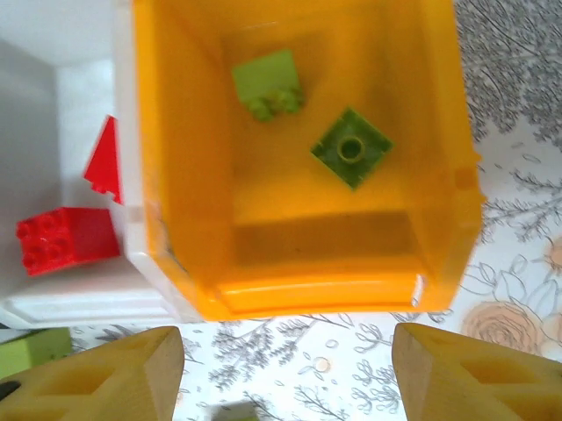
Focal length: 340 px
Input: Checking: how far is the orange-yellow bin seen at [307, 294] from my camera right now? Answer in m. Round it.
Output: Approximately 0.16 m.
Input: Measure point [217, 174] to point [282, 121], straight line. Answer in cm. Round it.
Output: Approximately 5 cm.
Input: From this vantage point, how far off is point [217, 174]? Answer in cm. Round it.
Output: Roughly 18 cm.
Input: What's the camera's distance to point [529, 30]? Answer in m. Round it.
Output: Roughly 0.18 m from the viewpoint.
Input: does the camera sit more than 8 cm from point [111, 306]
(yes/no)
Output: Yes.
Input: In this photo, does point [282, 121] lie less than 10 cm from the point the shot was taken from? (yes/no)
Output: No.
